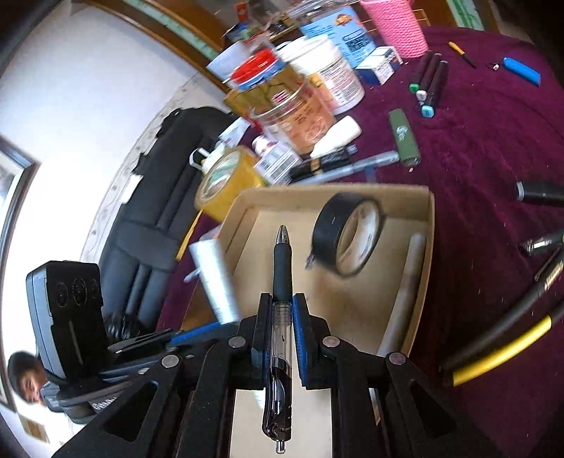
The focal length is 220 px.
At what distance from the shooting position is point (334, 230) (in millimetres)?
120

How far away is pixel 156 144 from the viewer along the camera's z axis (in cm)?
106.0

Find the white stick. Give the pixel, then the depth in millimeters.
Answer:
(409, 278), 122 millimeters

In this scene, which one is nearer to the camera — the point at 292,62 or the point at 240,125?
the point at 292,62

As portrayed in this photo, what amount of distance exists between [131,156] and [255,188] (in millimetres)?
1319

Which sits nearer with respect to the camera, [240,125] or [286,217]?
[286,217]

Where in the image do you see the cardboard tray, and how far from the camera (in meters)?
(421, 247), 0.123 meters

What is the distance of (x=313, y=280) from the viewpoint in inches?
7.01

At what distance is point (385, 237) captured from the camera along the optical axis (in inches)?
6.00

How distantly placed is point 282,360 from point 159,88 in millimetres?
1753

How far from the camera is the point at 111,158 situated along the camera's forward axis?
96.8cm

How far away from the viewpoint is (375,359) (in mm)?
68

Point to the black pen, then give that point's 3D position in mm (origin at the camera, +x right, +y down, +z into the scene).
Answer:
(282, 278), at (2, 21, 124)

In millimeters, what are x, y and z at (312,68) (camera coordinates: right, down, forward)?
(41, -211, 197)

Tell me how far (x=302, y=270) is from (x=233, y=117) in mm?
1383

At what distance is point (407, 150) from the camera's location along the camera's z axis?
16.0 centimetres

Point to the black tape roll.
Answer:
[347, 238]

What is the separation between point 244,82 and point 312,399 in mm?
296

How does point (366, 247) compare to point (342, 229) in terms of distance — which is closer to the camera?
point (342, 229)

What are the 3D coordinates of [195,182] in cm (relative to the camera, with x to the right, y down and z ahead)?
(-45.8, -33.3, 109.7)

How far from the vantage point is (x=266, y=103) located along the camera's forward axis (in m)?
0.194
